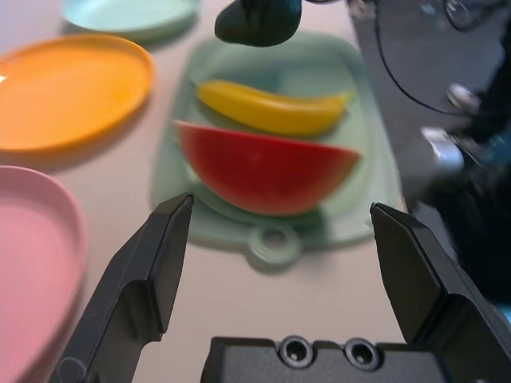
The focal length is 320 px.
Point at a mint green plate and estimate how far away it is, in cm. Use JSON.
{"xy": [314, 64], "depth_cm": 39.0}
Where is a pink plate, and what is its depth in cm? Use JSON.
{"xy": [43, 238], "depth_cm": 23.7}
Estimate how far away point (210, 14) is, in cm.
47.7
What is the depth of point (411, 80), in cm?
176.7
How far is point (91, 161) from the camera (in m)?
0.29
